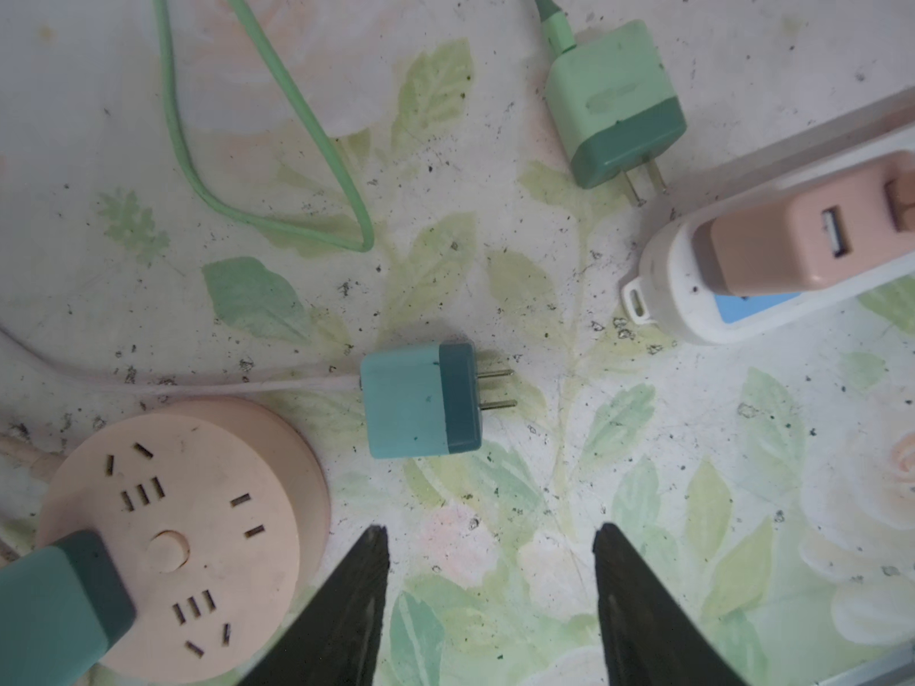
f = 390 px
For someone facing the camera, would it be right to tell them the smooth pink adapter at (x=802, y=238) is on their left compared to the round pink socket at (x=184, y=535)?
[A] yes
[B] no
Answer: [A]
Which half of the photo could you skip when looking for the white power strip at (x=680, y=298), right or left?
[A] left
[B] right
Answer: [A]
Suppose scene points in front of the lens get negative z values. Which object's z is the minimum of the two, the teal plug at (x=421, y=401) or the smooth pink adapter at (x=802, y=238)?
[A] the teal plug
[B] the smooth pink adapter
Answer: [A]
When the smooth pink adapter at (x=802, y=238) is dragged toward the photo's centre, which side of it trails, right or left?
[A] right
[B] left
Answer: [A]
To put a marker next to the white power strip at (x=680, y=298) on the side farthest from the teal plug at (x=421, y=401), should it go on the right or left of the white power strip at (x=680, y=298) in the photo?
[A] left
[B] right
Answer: [B]
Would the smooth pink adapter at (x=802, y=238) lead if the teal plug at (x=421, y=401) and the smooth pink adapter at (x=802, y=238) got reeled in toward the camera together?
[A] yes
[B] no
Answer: [A]
